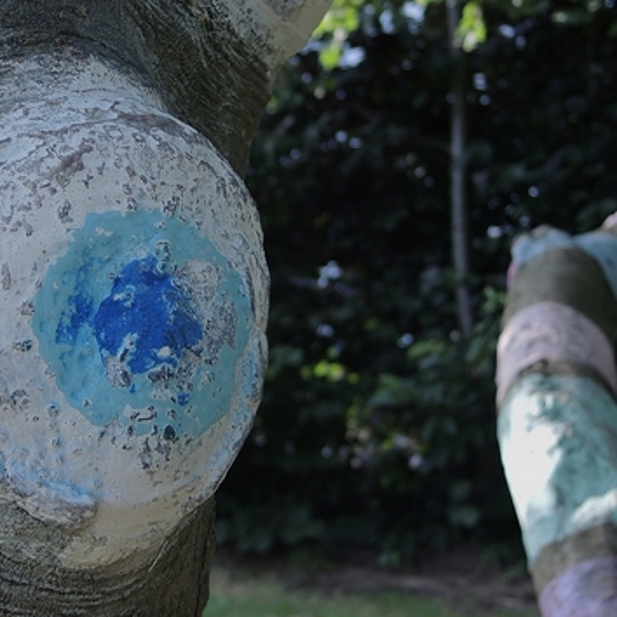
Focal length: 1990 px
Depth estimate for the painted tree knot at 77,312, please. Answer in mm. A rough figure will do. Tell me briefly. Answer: 839 mm or so.
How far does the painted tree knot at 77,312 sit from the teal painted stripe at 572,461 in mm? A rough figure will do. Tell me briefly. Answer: Close to 588 mm.
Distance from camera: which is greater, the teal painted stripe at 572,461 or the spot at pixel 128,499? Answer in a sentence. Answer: The teal painted stripe at 572,461 is further.
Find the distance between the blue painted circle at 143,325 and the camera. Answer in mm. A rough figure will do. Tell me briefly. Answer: About 846 mm.
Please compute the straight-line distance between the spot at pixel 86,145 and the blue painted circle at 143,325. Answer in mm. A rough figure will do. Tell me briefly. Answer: Roughly 81 mm.
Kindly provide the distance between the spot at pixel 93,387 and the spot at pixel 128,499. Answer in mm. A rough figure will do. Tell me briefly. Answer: Estimated: 51 mm.
